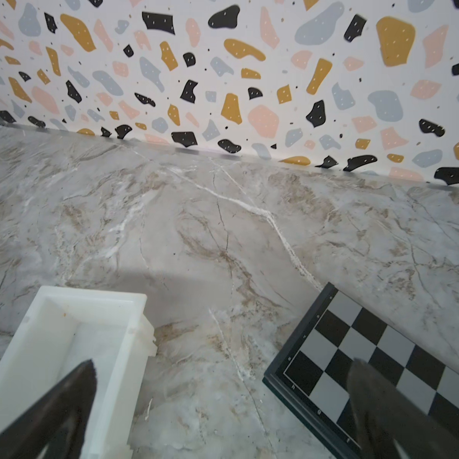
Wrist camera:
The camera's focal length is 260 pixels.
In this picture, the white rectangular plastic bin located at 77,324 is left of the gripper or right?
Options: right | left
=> left
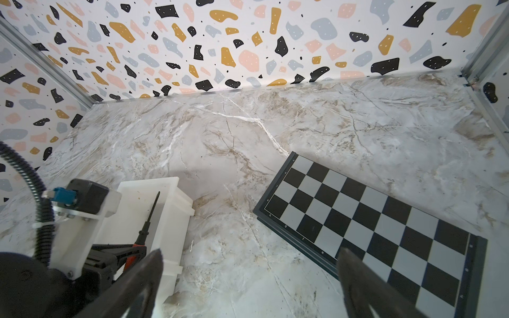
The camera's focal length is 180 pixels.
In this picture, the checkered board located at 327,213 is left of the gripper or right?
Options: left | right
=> right
